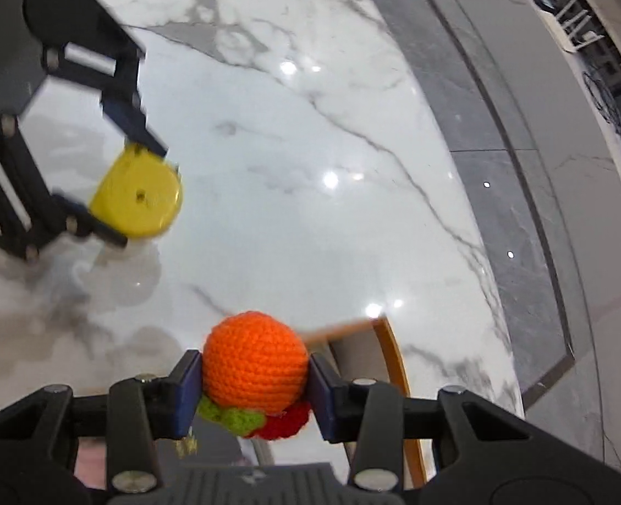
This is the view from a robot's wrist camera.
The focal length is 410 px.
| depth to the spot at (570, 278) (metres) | 1.34 |
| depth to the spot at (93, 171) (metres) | 0.29 |
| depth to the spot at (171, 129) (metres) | 0.32 |
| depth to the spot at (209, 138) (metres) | 0.34 |
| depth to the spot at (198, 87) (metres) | 0.35 |
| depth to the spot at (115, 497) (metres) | 0.05 |
